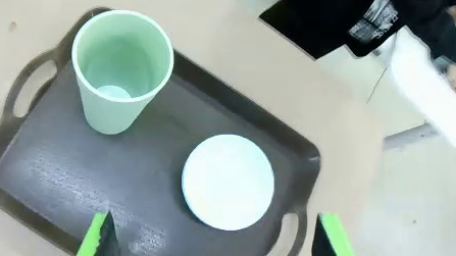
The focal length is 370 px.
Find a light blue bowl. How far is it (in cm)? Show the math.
Position in the image: (226, 182)
Edge pixels: (227, 134), (227, 229)
Apparent size = 229 - 134 = 95 px
True size: about 11.2 cm
Distance from the camera = focal length * true size / apparent size = 370 * 11.2 / 95 = 43.6 cm
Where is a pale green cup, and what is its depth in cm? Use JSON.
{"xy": [122, 70], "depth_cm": 41.8}
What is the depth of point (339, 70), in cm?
177.9
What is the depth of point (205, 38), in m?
0.531
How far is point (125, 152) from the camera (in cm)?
44.9
